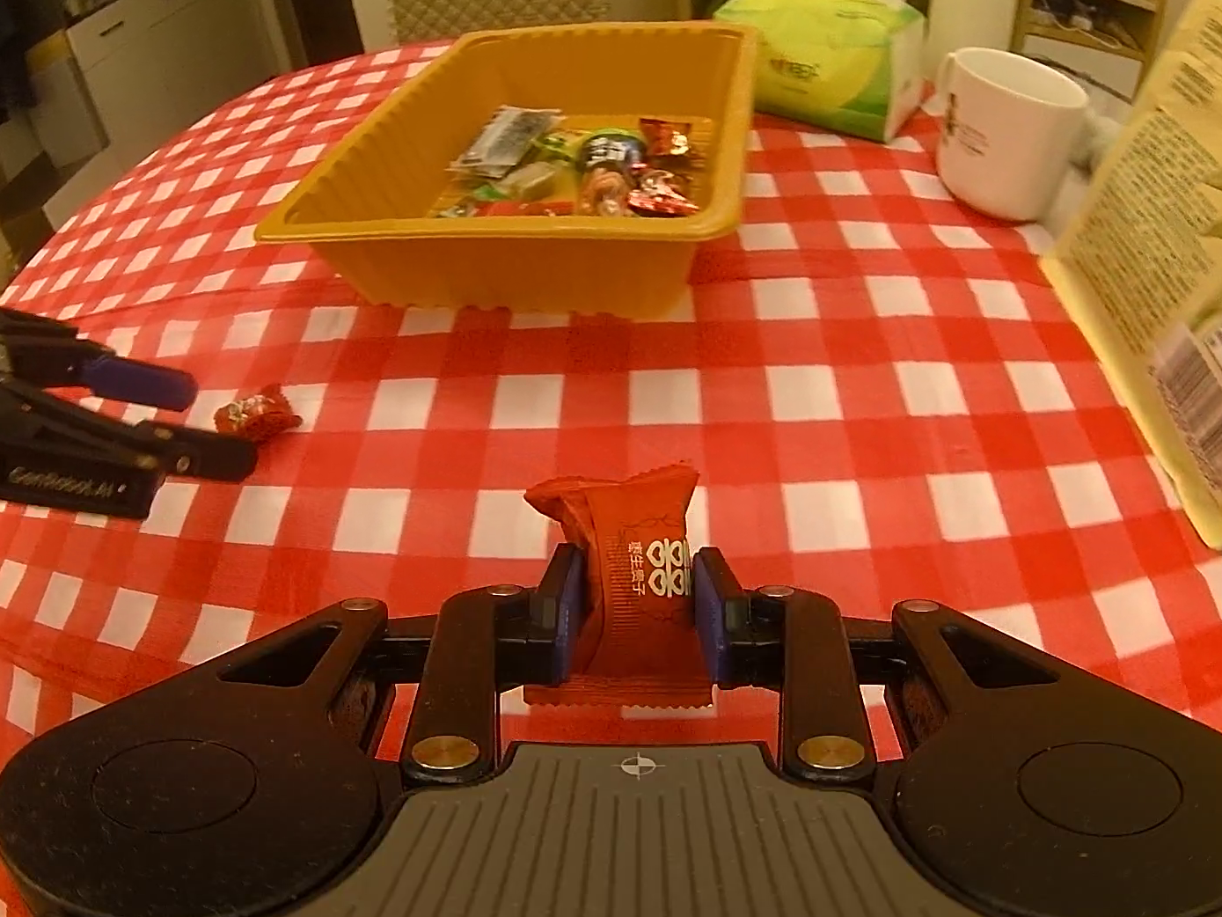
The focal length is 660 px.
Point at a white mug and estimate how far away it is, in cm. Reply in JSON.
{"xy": [1013, 123], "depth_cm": 28.4}
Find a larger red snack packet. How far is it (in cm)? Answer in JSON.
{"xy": [636, 643], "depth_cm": 12.7}
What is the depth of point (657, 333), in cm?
28.4
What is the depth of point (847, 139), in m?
0.40
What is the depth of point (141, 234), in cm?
41.5
